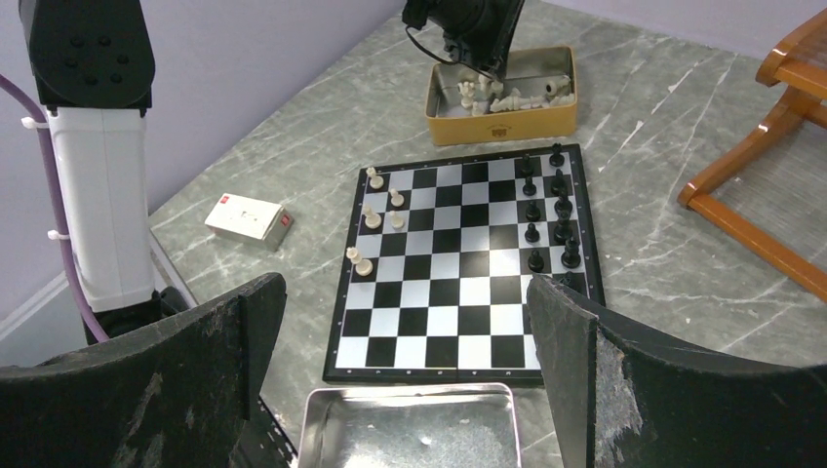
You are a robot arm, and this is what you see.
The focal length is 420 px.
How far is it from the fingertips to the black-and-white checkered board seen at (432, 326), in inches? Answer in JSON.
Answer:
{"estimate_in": 11.7}
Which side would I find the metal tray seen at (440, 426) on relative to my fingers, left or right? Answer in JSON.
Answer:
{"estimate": "right"}
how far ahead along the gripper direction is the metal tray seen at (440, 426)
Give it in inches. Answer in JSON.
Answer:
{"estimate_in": 1.3}
